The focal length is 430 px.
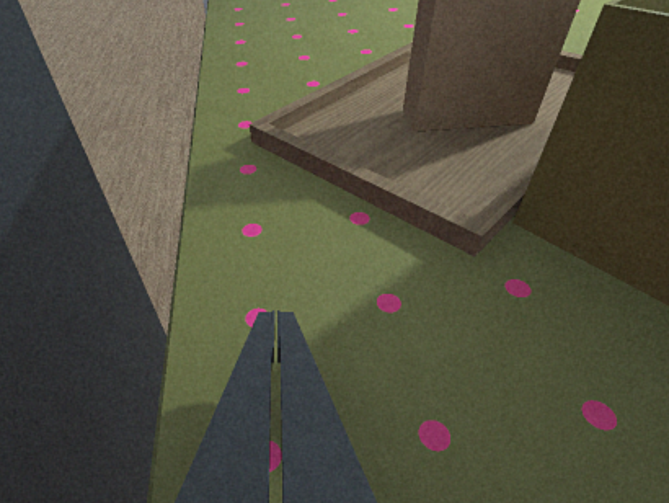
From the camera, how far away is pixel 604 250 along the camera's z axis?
0.182 metres

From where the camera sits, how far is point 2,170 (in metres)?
0.429

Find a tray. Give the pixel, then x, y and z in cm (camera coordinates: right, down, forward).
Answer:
[412, 157], at (4.0, -5.1, 23.9)

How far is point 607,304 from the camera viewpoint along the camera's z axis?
0.571 feet

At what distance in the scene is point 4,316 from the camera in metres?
0.407

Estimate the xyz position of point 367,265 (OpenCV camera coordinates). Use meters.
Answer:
(0.013, 0.006, 0.184)

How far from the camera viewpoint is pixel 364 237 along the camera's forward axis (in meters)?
0.197

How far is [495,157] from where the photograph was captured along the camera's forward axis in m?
0.240

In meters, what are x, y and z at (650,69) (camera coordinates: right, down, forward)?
(0.095, -0.056, 0.143)

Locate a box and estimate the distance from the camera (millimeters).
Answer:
[491, 30], 223 millimeters

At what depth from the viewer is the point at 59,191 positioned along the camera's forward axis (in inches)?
21.74

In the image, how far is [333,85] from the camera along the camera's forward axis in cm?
28.4
